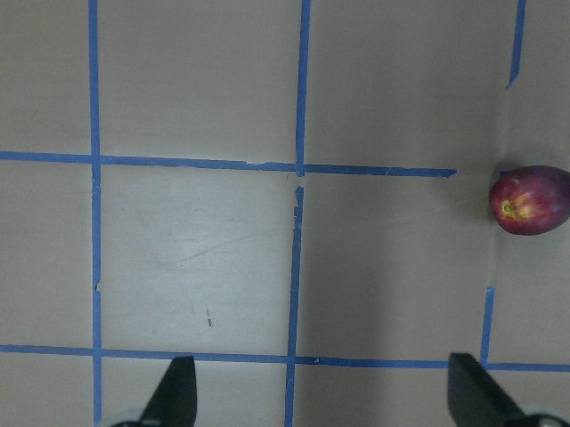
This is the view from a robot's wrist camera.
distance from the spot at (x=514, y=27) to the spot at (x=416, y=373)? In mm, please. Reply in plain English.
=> Straight-line distance, the spot at (x=514, y=27) to the spot at (x=416, y=373): 427 mm.
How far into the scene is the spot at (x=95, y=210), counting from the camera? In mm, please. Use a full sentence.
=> The z-distance from the camera to the spot at (x=95, y=210) is 491 mm.
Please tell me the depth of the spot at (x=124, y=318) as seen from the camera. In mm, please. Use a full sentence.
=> From the viewpoint of this photo, the spot at (x=124, y=318) is 508 mm away.
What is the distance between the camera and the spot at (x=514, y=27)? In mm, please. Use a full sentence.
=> Seen from the camera, the spot at (x=514, y=27) lies at a depth of 469 mm.
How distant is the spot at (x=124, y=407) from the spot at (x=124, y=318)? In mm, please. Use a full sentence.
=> Taking depth into account, the spot at (x=124, y=318) and the spot at (x=124, y=407) are 118 mm apart.
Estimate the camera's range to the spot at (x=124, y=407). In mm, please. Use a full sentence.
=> The camera depth at the spot at (x=124, y=407) is 522 mm.
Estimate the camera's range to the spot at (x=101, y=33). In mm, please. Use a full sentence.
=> From where the picture was taken, the spot at (x=101, y=33) is about 467 mm away.
